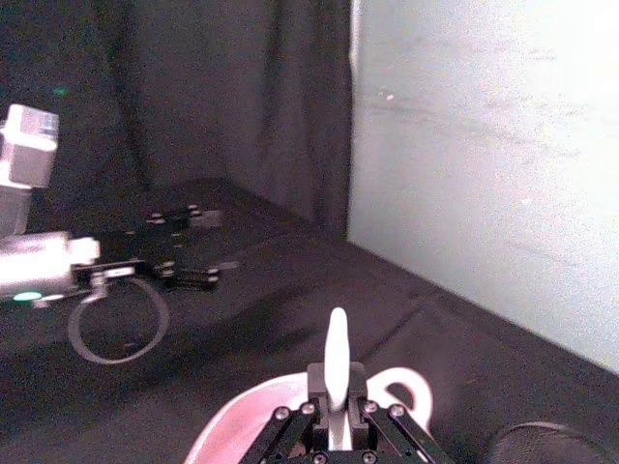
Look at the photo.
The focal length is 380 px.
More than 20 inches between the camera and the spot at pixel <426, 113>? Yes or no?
yes

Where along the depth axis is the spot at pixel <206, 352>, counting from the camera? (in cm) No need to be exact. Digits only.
42

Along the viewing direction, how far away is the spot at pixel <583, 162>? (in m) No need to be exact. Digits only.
0.61

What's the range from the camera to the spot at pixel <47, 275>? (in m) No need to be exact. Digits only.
0.33

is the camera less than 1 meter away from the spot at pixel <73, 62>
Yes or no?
yes

